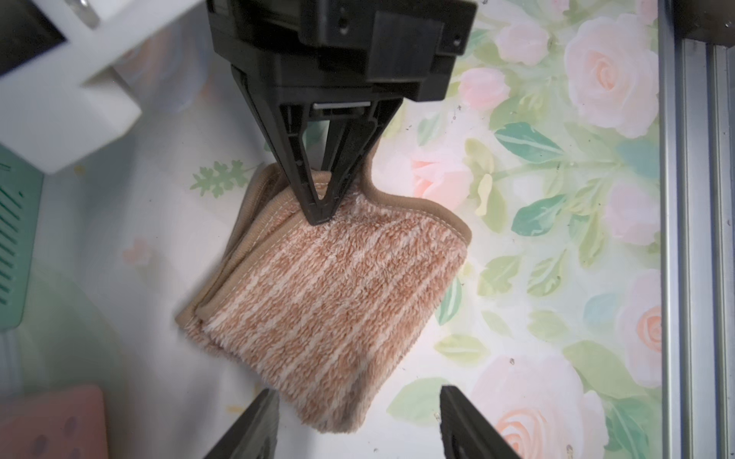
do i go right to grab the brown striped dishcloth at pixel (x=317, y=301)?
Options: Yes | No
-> No
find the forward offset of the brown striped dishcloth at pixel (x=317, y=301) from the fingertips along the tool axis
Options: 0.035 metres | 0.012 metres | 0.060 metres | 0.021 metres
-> 0.060 metres
